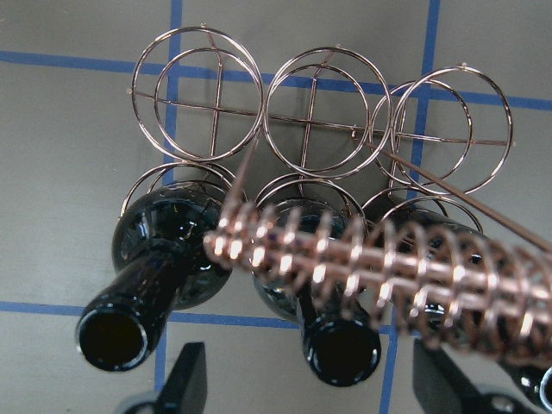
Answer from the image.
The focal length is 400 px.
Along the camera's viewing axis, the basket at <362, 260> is 0.09 m out.
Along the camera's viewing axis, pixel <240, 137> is 0.38 m out.
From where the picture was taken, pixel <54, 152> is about 0.37 m away.
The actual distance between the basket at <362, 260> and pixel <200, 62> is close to 0.32 m.
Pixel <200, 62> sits 0.36 m from the camera.
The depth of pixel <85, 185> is 0.38 m.
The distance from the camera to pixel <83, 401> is 0.41 m.
